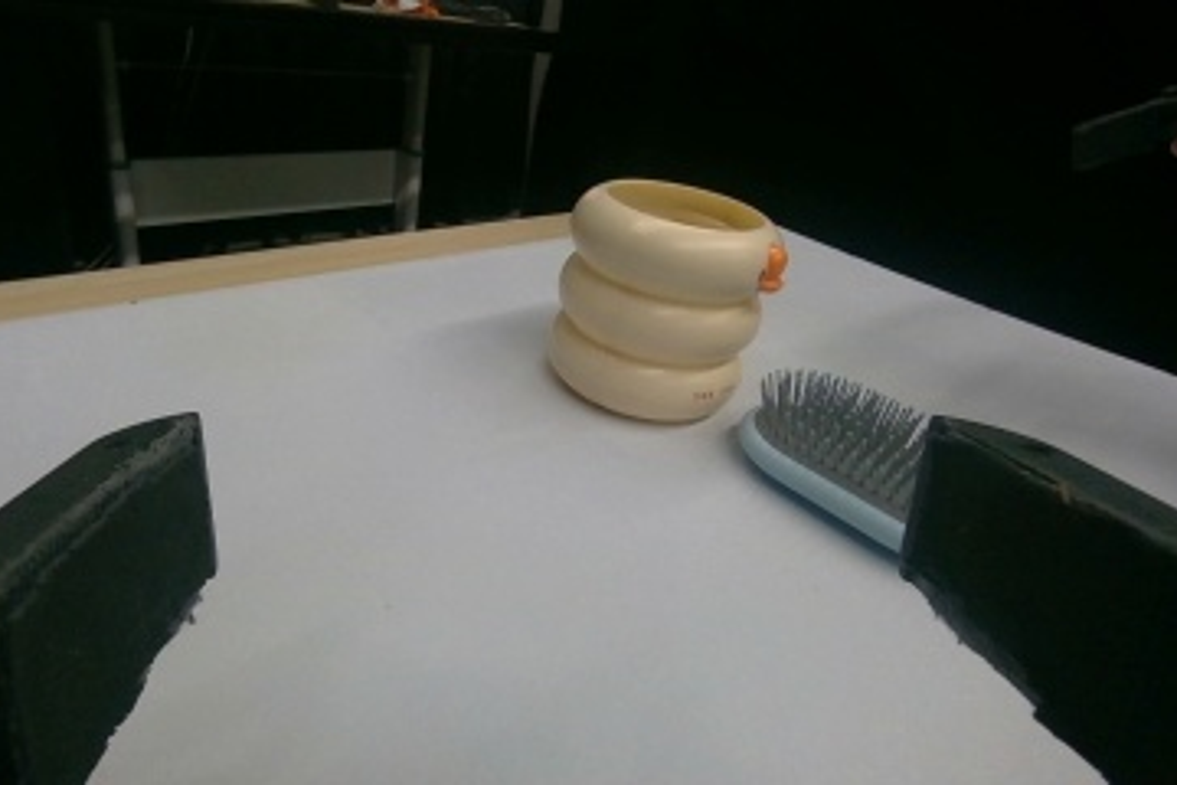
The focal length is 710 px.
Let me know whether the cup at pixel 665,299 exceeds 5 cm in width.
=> yes
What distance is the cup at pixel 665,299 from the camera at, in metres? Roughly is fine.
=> 0.32 m
